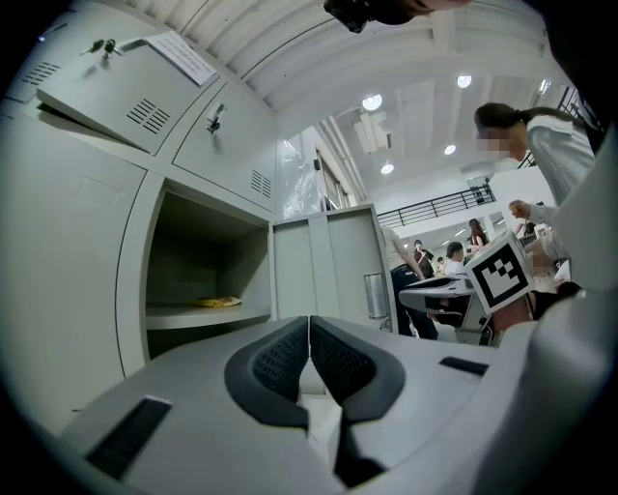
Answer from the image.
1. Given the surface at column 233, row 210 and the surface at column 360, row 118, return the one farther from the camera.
surface at column 360, row 118
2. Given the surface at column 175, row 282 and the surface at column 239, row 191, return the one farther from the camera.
surface at column 175, row 282
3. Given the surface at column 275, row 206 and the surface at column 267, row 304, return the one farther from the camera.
surface at column 275, row 206
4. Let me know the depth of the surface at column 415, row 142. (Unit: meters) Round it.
3.48
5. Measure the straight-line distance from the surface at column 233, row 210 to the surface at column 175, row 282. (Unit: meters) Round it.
0.33
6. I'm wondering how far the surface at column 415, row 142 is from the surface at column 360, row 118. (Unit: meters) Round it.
1.99
